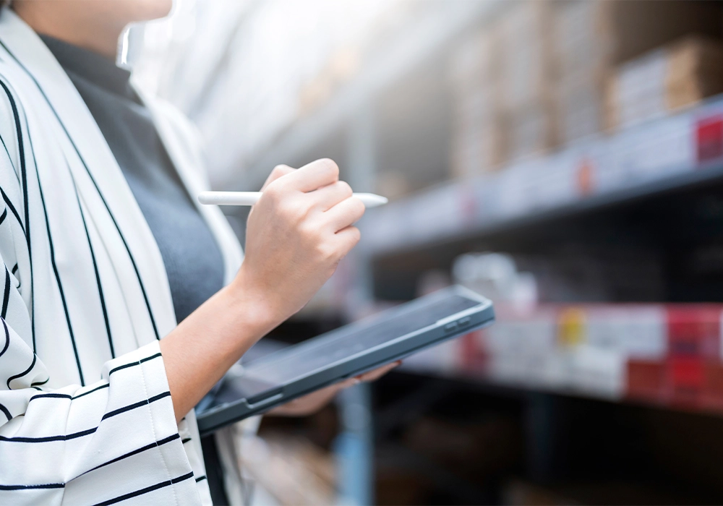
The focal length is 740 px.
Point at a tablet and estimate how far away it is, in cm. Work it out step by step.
Position in the image: (344, 353)
Opposite edges: (197, 414), (485, 299)
Size in the image = √((485 - 197)² + (414 - 299)²) = 310 px
Real size ≈ 23.3 cm
Distance = focal length × real size / size in the image = 740 × 23.3 / 310 = 55.6 cm
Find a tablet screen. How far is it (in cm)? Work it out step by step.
Position in the image: (340, 344)
Opposite edges: (216, 396), (478, 301)
Size in the image = √((478 - 216)² + (396 - 301)²) = 279 px
Real size ≈ 23.1 cm
Distance = focal length × real size / size in the image = 740 × 23.1 / 279 = 61.3 cm
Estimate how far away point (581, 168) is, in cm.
86.1
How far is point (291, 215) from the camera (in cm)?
47.0
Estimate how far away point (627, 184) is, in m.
0.797
